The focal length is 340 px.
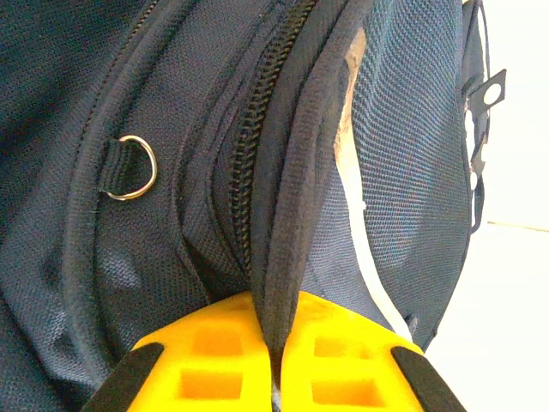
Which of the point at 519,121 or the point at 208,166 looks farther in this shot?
the point at 519,121

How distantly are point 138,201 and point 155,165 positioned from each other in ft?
0.03

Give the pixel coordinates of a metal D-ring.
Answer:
(133, 167)

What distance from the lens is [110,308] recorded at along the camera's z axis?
83 millimetres

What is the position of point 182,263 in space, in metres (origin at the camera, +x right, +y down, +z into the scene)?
(-0.022, 0.014, 0.082)

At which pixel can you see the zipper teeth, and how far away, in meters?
(249, 146), 0.072 meters

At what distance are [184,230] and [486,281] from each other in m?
0.85

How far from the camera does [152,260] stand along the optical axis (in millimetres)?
83

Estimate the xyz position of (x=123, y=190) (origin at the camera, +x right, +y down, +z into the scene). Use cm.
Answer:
(-3.6, -0.3, 8.2)

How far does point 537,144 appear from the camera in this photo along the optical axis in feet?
1.79

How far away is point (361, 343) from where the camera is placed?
0.07m

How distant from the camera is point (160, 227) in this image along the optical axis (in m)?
0.08

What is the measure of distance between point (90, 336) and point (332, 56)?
8.6 centimetres

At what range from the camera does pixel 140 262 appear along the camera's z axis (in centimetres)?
8.3

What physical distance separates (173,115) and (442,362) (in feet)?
2.58

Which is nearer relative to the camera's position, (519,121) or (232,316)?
(232,316)

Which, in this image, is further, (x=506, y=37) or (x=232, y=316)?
(x=506, y=37)

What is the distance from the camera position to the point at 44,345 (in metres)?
0.08

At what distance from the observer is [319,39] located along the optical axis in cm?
7.0
